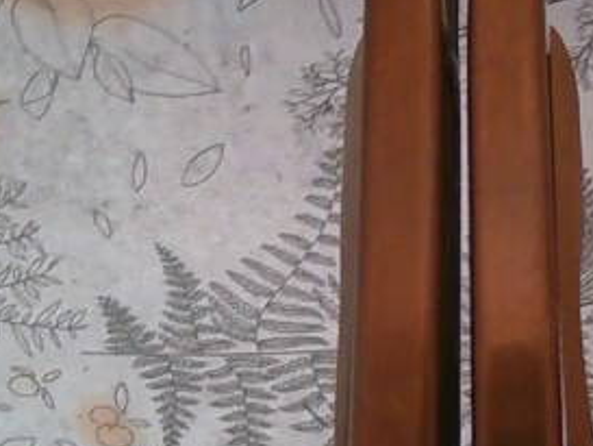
Range to the point at (x=231, y=390)? A rough figure will do. Write numbers in words. -> two hundred five millimetres
quick q: the point at (x=31, y=310) farther from cam than the point at (x=105, y=22)? Return a boolean. -> true
i need the depth for the point at (x=539, y=172)
A rough figure will do. Write numbers in words. -> sixty-five millimetres
the depth at the point at (x=513, y=114)? A rough figure will do. Write numbers in words. -> sixty-six millimetres
